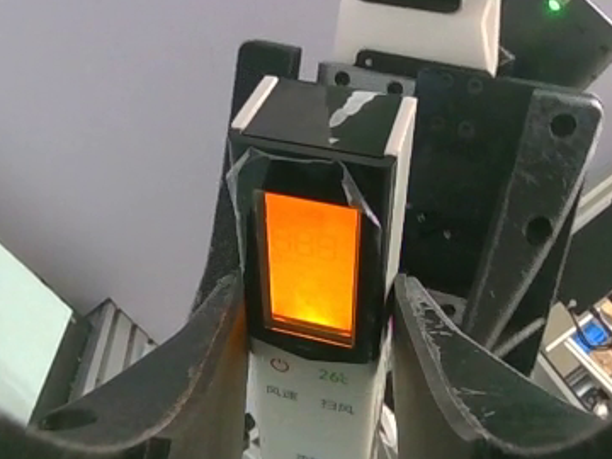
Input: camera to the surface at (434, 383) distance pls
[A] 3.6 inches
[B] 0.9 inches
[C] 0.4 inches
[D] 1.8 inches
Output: A
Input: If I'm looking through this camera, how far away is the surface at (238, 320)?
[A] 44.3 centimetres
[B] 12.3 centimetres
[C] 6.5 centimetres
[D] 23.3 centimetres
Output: B
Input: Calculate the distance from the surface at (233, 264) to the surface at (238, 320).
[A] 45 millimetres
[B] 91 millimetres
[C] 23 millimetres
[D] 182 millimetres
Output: B
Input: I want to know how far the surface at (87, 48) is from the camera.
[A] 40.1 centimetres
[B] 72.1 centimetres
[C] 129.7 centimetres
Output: B
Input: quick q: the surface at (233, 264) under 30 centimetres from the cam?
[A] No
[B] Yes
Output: B
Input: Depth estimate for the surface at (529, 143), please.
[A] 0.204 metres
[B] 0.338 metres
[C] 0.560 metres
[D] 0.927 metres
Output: A
